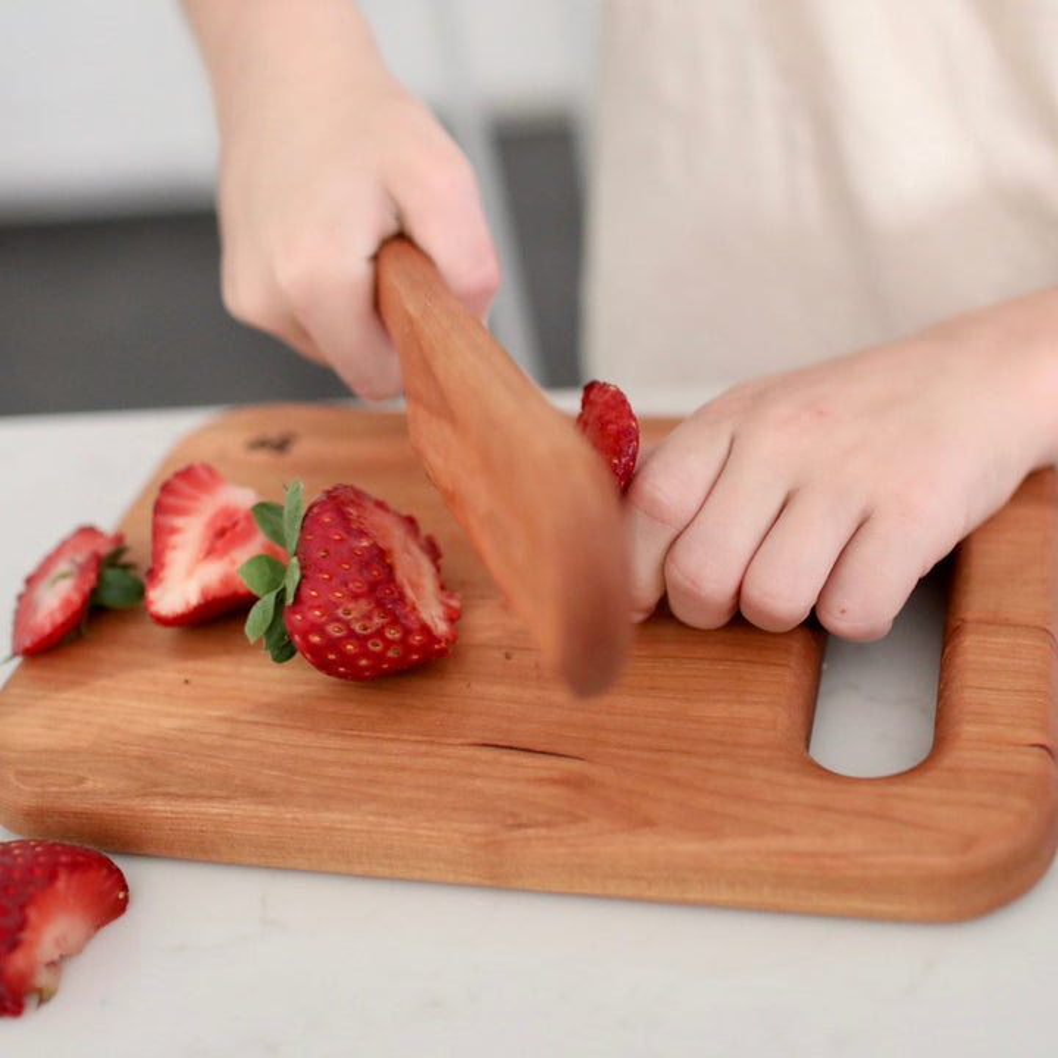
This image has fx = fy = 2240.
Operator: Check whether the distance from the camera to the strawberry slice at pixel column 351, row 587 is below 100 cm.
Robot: Yep
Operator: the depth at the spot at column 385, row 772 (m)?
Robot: 0.442
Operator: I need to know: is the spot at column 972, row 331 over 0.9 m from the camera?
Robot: Nope
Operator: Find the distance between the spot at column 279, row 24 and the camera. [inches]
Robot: 21.4
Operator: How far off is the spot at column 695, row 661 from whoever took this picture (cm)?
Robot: 45.8
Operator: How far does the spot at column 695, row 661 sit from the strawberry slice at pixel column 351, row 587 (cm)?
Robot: 7.2
